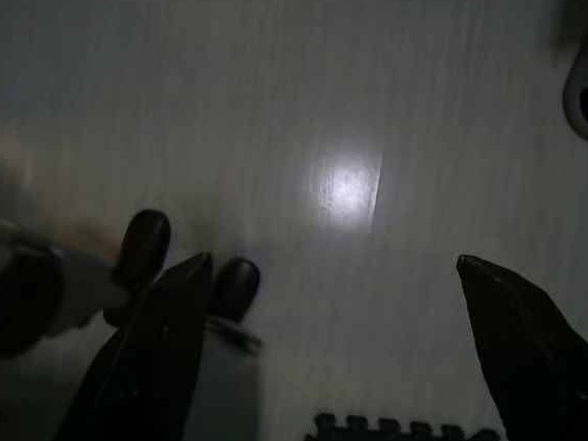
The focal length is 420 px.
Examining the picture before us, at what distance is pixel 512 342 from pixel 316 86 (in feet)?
2.027

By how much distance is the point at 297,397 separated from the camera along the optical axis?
2.170 ft

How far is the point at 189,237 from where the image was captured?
659 mm

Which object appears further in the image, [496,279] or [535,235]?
[535,235]

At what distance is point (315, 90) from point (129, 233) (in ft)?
1.170

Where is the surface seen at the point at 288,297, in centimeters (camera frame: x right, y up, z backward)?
(-0.8, -12.1, -66.1)

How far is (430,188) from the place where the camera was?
0.664m

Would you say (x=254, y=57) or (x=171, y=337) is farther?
(x=254, y=57)

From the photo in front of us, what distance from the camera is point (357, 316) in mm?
662

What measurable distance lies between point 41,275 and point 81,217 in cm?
37.0

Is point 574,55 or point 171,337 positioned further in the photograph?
point 574,55

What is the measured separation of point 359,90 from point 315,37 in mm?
107

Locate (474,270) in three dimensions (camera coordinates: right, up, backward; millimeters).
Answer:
(43, -12, -99)

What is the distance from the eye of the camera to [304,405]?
2.170 ft

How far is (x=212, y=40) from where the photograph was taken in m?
0.648

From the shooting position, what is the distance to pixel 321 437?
648 mm

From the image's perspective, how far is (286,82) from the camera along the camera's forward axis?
652 mm

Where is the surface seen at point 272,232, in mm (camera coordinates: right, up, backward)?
(-34, -19, -659)

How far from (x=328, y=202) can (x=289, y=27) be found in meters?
0.282

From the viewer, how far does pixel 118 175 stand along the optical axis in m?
0.656

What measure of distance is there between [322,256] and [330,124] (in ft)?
0.685
